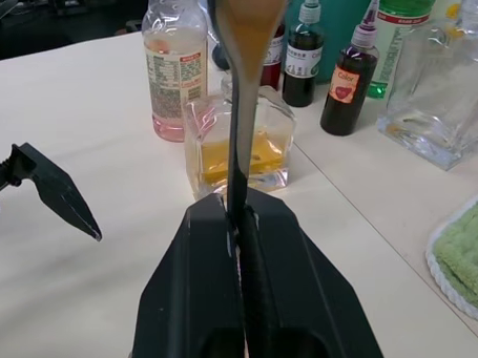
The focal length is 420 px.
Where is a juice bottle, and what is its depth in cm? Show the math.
Position in the image: (174, 55)
Opposite edges: (143, 39), (207, 39)
Size in pixels = 207 − 143 = 64 px
Actual size ≈ 6.1 cm
Distance from the camera = focal length × actual size / size in pixels = 420 × 6.1 / 64 = 40.0 cm
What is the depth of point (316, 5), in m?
0.430
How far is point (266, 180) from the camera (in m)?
0.395
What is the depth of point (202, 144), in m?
0.365
